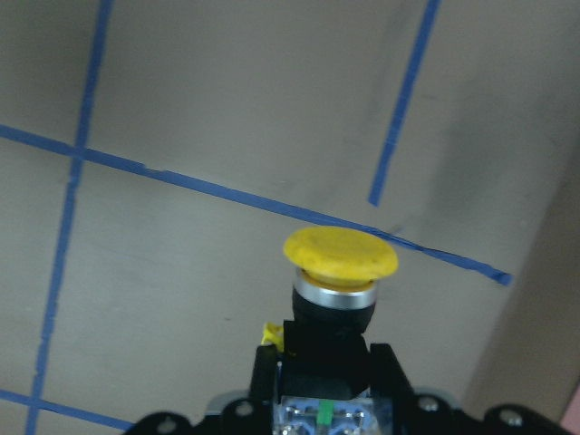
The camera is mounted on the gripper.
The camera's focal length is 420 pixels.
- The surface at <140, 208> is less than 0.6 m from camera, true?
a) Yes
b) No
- a)
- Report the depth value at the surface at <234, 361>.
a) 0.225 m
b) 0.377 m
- b)
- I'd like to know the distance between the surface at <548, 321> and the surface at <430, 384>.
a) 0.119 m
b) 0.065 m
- a)
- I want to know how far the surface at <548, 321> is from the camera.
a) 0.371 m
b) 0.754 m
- a)
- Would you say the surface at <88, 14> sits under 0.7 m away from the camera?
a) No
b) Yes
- b)
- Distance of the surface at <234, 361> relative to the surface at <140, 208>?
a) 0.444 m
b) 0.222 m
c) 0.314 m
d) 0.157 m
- d)
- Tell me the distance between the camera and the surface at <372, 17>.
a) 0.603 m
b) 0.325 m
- b)
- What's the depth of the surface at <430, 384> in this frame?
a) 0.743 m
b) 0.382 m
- b)
